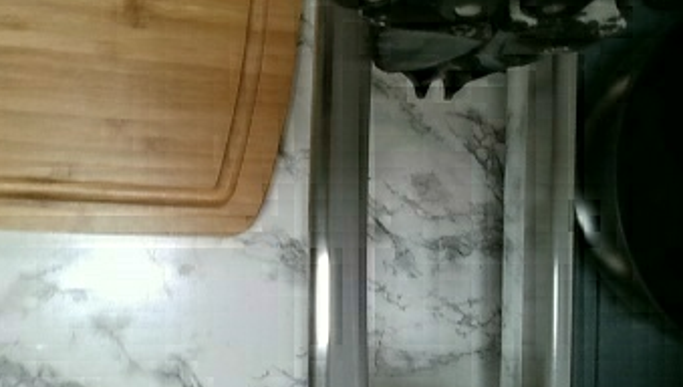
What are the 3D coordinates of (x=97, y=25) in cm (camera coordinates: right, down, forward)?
(-11.4, -7.9, 28.9)

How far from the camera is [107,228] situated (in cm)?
28.7

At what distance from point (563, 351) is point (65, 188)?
0.25 metres

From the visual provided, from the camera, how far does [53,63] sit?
28.4cm

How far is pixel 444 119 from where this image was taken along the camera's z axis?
34.6 cm

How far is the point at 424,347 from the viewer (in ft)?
1.11

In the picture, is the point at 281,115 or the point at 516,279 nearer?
the point at 281,115

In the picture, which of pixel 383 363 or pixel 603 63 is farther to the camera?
pixel 383 363

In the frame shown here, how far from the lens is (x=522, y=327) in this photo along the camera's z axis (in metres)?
0.32

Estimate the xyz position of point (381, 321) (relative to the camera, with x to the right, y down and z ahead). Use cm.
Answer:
(2.2, 6.9, 33.4)

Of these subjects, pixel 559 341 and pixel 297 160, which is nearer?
pixel 559 341

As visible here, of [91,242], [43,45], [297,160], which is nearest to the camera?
[43,45]

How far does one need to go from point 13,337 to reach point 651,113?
0.31 metres

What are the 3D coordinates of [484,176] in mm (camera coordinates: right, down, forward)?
(80, -10, 350)

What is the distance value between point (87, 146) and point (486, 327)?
0.749 feet

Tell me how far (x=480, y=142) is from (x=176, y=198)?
0.17 m

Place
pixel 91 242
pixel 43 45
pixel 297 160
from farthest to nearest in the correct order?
pixel 297 160, pixel 91 242, pixel 43 45

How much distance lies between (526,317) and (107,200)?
213 mm

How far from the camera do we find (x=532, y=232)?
31.7 cm

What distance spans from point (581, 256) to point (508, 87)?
10.2 centimetres

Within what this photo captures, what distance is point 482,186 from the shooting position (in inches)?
13.76

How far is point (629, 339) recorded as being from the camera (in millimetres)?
322

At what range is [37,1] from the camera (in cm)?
28.3
